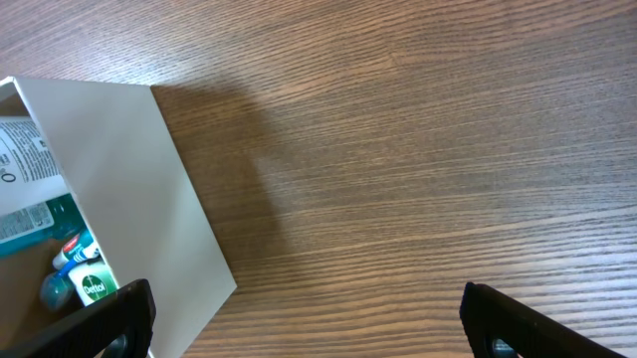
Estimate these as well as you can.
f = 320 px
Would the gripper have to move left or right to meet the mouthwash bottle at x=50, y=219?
Relative to my fingers, the mouthwash bottle at x=50, y=219 is on my left.
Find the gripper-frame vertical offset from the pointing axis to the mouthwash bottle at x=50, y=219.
The gripper's vertical error to the mouthwash bottle at x=50, y=219, expressed in its own frame, is 6.3 centimeters down.
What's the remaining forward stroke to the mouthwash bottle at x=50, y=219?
Projected onto the approach axis, the distance from the fingertips to the mouthwash bottle at x=50, y=219 comes to 14.3 centimeters.
